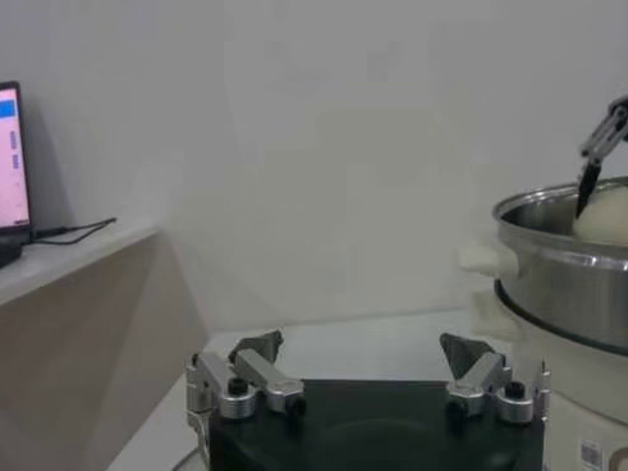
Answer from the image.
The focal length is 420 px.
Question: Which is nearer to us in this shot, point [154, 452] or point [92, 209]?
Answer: point [154, 452]

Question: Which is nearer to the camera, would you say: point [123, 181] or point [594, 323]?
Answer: point [594, 323]

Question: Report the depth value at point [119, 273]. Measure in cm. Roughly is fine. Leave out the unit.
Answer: 79

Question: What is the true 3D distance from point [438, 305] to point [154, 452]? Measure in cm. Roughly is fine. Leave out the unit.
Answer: 46

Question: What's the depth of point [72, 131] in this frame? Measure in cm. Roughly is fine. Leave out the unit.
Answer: 75

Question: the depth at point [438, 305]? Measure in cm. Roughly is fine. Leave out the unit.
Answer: 69

